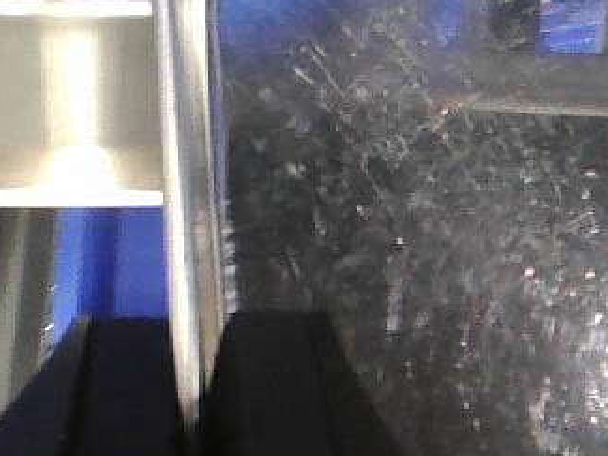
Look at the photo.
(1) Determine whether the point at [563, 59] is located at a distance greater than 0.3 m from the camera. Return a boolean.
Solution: false
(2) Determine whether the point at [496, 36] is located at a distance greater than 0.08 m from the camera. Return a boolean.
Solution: true
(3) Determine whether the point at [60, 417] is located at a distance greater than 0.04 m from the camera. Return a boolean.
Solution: true
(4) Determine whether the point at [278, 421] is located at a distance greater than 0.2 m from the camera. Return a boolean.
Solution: false
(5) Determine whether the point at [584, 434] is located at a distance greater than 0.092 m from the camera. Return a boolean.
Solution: true
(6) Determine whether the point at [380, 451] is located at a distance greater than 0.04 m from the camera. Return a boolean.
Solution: true
